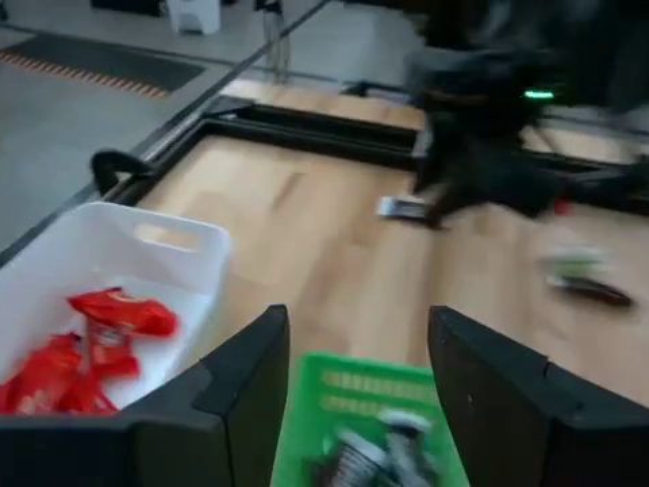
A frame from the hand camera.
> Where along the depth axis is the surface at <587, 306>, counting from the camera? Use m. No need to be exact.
0.40 meters
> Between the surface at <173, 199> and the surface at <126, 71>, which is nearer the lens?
The surface at <173, 199>
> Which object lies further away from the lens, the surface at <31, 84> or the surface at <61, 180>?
The surface at <31, 84>
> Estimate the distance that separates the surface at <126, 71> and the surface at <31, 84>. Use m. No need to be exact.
0.59 meters
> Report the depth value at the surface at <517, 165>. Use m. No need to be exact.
0.28 meters
